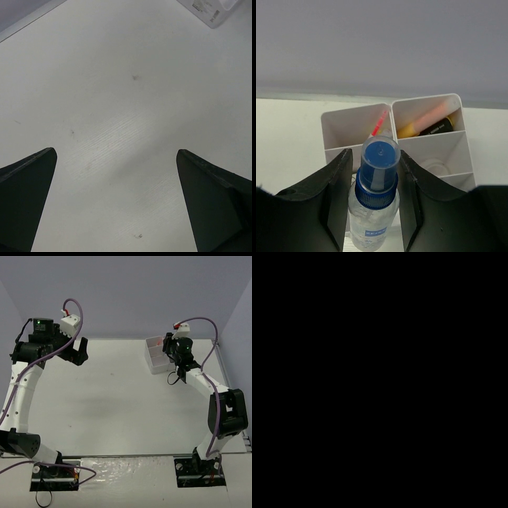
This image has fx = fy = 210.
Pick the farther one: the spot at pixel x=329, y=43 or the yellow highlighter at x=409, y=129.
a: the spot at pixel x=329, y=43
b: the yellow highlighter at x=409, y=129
a
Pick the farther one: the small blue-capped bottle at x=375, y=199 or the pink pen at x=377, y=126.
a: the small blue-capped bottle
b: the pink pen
b
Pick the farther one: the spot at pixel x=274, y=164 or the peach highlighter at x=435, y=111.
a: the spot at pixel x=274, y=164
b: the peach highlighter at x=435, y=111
a
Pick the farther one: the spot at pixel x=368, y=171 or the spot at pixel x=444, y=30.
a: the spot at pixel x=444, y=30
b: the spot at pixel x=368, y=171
a
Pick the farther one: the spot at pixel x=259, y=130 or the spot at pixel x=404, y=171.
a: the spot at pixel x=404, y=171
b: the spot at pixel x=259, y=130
b
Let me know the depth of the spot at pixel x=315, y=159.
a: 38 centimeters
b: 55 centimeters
a
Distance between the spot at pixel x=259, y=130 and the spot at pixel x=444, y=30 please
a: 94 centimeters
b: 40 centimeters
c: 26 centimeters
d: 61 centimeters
b
